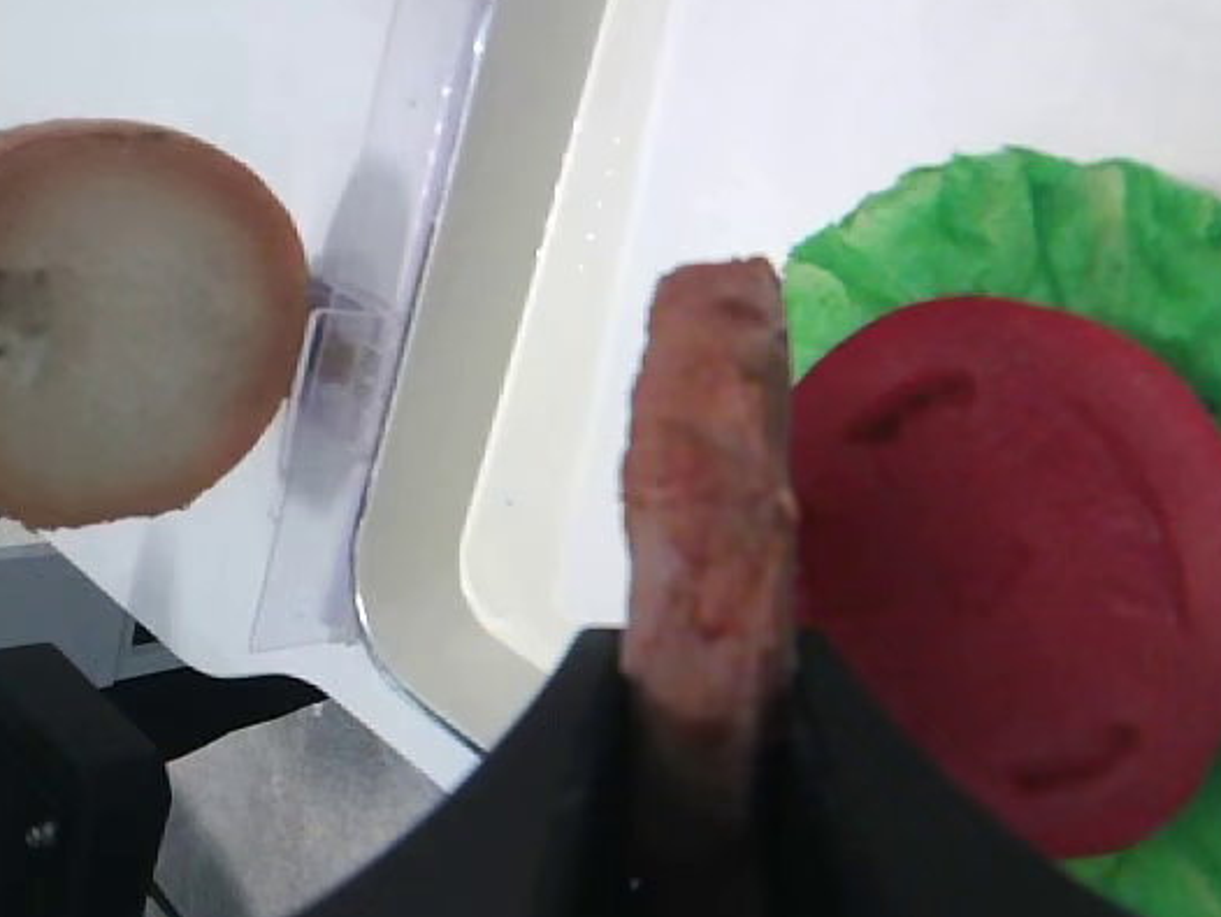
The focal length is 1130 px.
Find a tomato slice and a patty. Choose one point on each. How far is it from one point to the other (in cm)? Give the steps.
Tomato slice: pixel (1024, 572), depth ≈ 16.4 cm
Patty: pixel (711, 509), depth ≈ 10.0 cm
Difference in the image plane ≈ 4.7 cm
Depth difference = 16.4 - 10.0 = 6.4 cm
Total distance = sqrt(difference in the image plane^2 + depth difference^2) = sqrt(4.7^2 + 6.4^2) = 7.9 cm
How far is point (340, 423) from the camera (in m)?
0.28
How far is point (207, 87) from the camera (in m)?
0.33
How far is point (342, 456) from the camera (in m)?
0.28
